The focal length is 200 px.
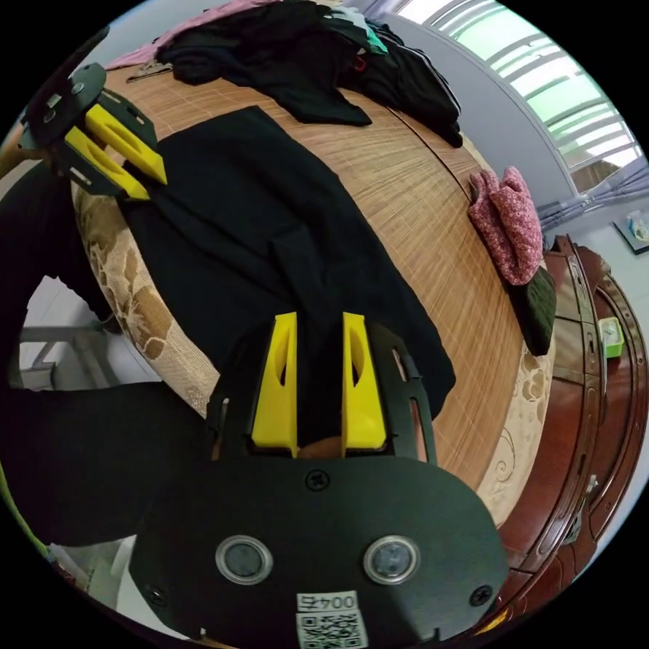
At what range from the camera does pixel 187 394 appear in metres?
0.178

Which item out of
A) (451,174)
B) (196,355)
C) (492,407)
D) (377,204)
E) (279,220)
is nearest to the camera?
(196,355)

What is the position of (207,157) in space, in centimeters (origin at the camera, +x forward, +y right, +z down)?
(18.0, -14.6, -21.2)

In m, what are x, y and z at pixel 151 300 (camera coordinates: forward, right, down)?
(0.162, -0.176, -0.025)

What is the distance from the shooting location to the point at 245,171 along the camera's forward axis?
0.195 metres

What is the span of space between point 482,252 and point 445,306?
318mm

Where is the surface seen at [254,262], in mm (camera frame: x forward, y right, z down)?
(197, -72, -64)

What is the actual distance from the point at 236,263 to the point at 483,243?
2.200 feet

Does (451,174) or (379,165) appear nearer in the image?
(379,165)

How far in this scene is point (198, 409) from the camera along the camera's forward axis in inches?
7.11

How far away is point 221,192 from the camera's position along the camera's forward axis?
0.612 feet

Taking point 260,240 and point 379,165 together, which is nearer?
point 260,240

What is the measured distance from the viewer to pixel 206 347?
0.178m

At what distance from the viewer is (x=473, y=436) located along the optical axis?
1.109 feet

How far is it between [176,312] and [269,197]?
16.3 cm

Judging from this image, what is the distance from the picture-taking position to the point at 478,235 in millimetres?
476

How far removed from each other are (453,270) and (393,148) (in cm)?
33.4

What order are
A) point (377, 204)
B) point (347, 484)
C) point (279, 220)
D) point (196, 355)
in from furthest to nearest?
point (377, 204) → point (279, 220) → point (196, 355) → point (347, 484)

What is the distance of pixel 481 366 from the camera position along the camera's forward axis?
37.7 centimetres

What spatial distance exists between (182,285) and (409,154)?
0.595m

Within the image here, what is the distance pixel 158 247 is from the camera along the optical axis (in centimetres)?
16.5

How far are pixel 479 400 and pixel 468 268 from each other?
12.03 inches

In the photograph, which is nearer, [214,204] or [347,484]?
[347,484]
